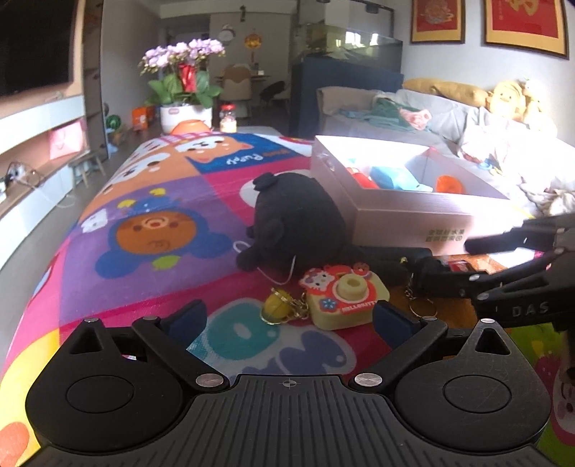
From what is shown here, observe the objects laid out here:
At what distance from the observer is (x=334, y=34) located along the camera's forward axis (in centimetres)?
190.8

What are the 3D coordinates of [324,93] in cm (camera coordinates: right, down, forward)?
(28.0, -109.0, 184.3)

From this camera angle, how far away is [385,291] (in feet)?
0.575

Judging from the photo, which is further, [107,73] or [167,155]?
[107,73]

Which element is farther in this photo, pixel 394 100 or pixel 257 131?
pixel 394 100

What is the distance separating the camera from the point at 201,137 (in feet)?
1.685

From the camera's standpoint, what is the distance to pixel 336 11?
8.398 ft

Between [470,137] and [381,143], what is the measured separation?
38.70 inches

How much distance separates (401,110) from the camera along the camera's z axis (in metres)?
1.494

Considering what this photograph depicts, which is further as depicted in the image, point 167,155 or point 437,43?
point 437,43

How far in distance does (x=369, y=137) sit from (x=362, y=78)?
100.5 centimetres

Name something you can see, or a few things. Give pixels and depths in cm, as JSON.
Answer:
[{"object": "sofa", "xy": [467, 119], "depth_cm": 123.4}, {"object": "orange bowl", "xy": [191, 126], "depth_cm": 80.1}, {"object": "flower pot", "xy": [183, 108], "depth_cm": 102.7}, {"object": "black plush toy", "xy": [295, 226], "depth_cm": 17.9}, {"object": "jar", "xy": [228, 119], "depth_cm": 118.0}, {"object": "white box", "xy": [410, 212], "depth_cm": 20.8}]

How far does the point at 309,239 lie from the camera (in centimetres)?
18.1

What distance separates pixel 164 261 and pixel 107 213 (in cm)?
12.5

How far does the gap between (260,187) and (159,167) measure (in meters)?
0.262

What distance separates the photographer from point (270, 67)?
13.433ft

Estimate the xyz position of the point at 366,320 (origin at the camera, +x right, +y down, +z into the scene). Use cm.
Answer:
(5.2, 5.6, 16.8)

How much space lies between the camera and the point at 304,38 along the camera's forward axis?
2.023 meters
